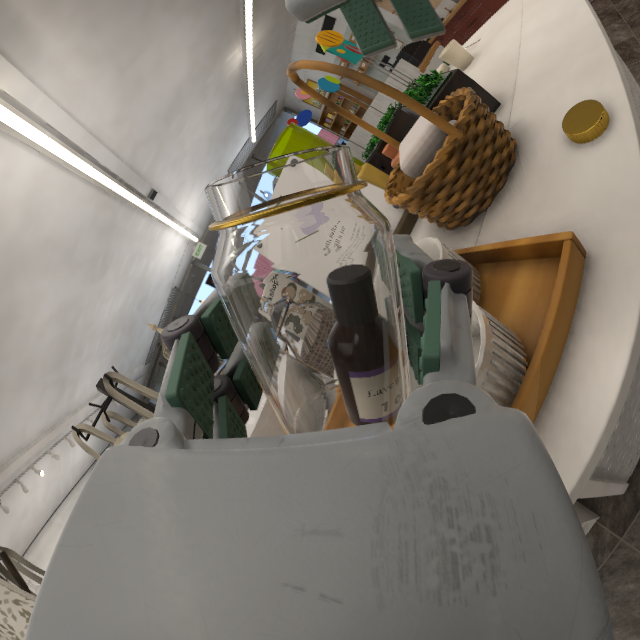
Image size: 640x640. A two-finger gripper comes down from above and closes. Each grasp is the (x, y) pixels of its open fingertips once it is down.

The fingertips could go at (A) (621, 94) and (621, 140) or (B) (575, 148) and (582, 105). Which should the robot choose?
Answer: B

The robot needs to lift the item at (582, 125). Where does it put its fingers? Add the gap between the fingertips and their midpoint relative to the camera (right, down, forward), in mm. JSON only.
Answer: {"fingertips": [[561, 141], [613, 105]], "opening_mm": 80, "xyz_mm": [269, -197, 141]}

